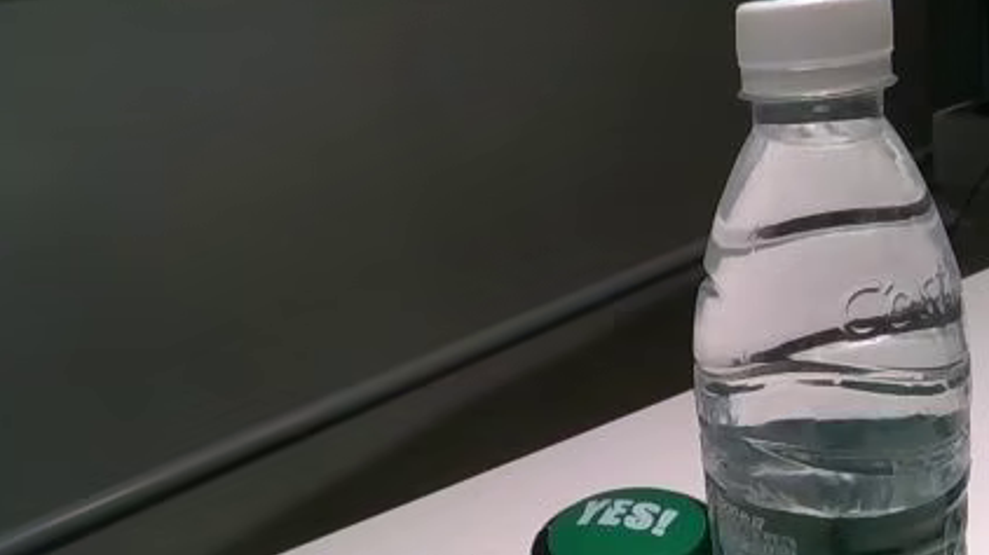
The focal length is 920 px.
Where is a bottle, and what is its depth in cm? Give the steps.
Position in the image: (830, 350)
Edge pixels: (700, 406), (968, 380)
Size in the image = √((968 - 700)² + (406 - 380)²) = 269 px
Physical size ≈ 5.8 cm
Distance from the camera = focal length × physical size / size in the image = 920 × 5.8 / 269 = 19.8 cm
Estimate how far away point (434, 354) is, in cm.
81.2
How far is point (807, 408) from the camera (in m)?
0.192
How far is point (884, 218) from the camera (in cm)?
18.5
